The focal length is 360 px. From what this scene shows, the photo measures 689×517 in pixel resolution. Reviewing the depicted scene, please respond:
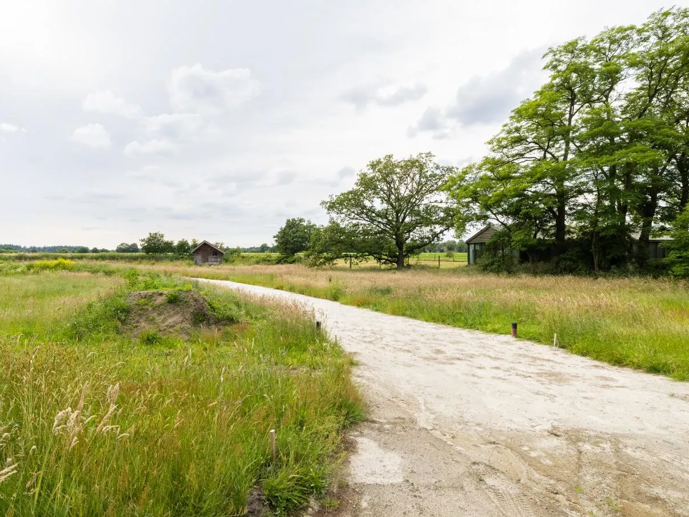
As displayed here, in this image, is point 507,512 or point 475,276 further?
point 475,276

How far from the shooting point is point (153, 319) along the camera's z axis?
8.39 metres

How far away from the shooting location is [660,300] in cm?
1362

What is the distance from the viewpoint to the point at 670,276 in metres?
20.3

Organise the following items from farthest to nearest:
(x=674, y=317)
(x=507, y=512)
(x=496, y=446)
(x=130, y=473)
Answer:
1. (x=674, y=317)
2. (x=496, y=446)
3. (x=507, y=512)
4. (x=130, y=473)

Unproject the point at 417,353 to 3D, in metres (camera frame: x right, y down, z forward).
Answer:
(1.52, 2.09, 8.14)

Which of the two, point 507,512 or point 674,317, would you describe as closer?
point 507,512

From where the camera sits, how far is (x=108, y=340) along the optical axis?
23.2 feet

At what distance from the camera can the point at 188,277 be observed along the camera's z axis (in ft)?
89.6

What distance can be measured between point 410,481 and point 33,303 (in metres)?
13.1

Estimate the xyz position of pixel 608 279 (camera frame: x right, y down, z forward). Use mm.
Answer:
(13923, 1138, 21252)

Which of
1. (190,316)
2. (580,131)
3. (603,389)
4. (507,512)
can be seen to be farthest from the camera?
(580,131)

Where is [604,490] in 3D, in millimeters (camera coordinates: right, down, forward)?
(2166, 1964, 3345)

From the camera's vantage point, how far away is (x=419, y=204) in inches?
1528

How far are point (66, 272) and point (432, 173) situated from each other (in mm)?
35883

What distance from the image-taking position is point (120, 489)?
2068 mm

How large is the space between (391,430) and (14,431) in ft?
11.8

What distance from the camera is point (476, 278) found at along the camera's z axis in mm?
22896

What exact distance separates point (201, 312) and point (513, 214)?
2576cm

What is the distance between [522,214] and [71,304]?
27.5m

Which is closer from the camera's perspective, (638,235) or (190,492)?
(190,492)

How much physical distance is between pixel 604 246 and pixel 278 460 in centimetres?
2934

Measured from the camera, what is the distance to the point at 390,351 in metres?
8.26
